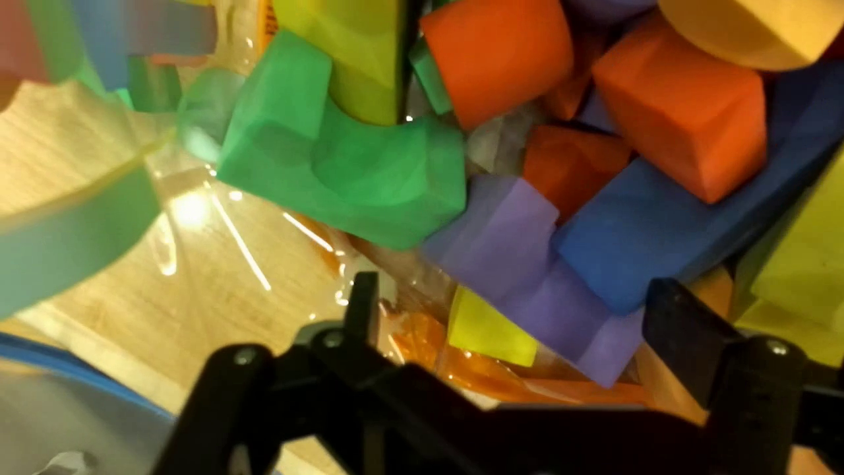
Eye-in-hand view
approx. length of the orange block at (684,99) (inches) ... 2
the orange block at (684,99) vs the blue block at (643,235) closest ... orange block
the green block at (367,177) to the orange block at (684,99) straight line (inches) ... 4
